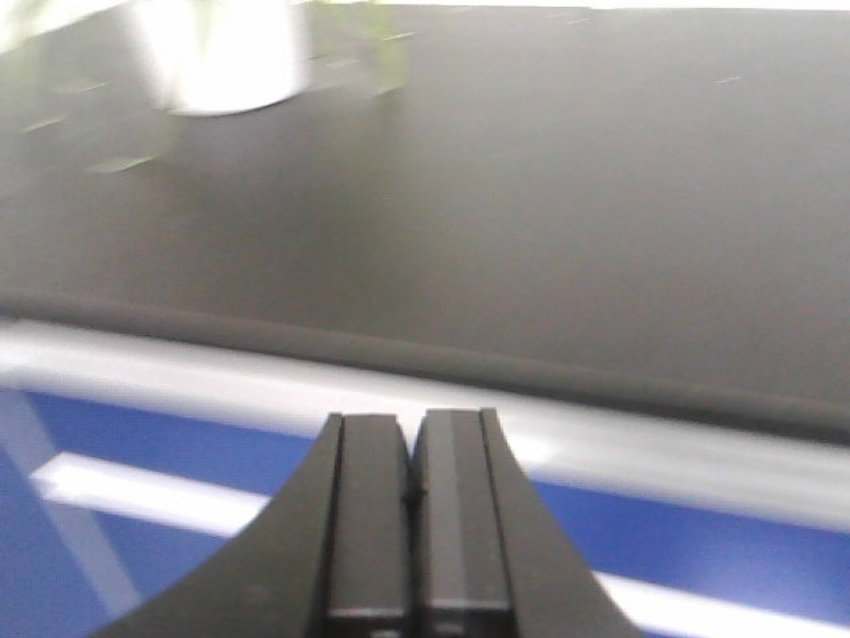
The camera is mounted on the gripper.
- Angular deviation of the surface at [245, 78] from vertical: 1 deg
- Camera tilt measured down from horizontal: 38 deg
